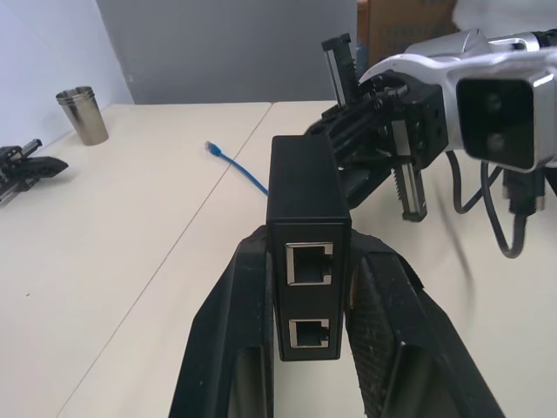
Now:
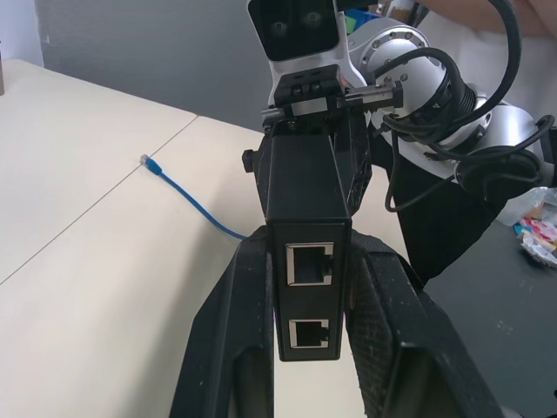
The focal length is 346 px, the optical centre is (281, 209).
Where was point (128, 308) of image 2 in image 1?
hidden
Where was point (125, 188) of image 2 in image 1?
[220, 195]
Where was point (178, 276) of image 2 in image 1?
hidden
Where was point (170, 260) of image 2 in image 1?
hidden
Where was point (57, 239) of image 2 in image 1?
[171, 258]
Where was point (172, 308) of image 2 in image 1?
hidden
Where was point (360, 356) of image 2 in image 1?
on the gripper
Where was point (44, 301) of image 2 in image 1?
[172, 319]
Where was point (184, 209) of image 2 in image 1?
hidden
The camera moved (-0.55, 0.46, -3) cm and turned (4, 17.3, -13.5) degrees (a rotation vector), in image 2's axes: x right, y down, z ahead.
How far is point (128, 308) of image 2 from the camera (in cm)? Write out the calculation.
In image 1: hidden, so can't triangulate
Depth by eye ≈ 29.7 cm
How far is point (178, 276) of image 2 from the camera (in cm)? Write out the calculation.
In image 1: hidden, so can't triangulate
Depth by eye ≈ 34.3 cm
